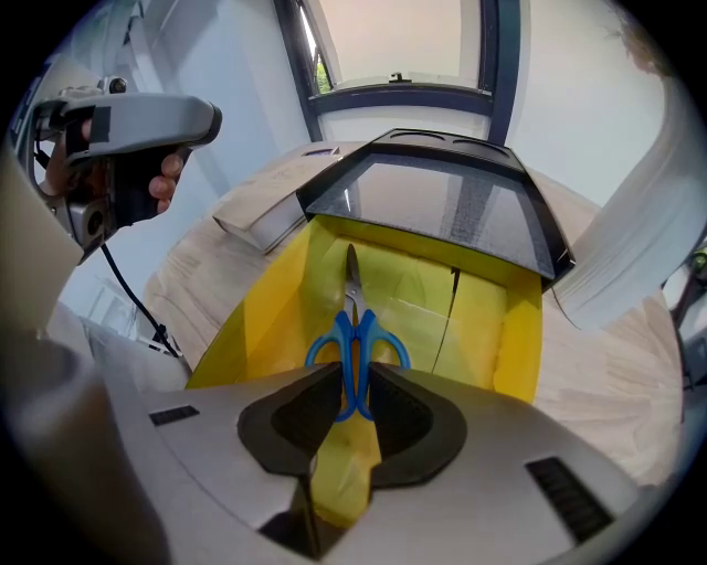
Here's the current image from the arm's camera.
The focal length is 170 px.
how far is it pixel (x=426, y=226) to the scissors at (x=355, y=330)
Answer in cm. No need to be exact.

9

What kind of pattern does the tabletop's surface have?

Wood grain

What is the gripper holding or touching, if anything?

Blue-handled scissors

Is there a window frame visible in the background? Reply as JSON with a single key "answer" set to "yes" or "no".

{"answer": "yes"}

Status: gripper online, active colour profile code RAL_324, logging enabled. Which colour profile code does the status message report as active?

The active colour profile code is RAL_324.

